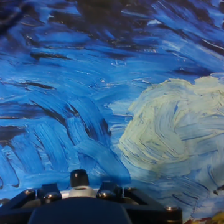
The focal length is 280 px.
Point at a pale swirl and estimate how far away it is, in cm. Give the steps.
Position in the image: (188, 134)
Edges: (185, 175), (195, 80)
Size in pixels = sqrt((195 - 185)^2 + (175 - 80)^2) = 96 px
Physical size: about 14.8 cm
Depth = focal length * physical size / size in pixels = 280 * 14.8 / 96 = 43.2 cm
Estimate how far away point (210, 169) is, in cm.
43.0
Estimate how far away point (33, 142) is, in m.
0.422
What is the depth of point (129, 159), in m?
0.426
